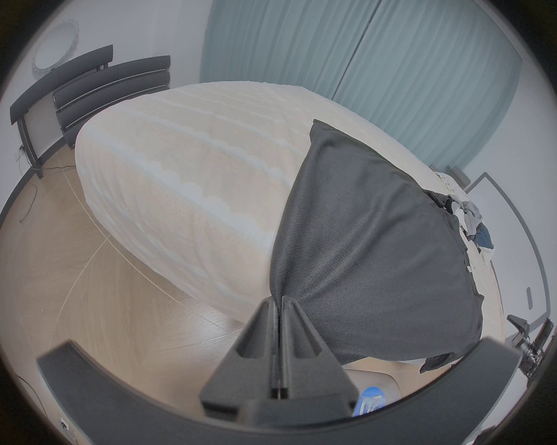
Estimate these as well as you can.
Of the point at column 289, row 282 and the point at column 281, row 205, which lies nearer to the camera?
point at column 289, row 282
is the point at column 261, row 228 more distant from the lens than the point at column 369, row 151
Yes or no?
no
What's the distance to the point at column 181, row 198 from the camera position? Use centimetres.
12
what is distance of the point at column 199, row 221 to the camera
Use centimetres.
12
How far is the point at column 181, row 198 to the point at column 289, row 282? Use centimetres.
11
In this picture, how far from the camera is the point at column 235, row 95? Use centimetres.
33
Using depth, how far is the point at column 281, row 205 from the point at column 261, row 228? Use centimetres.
3
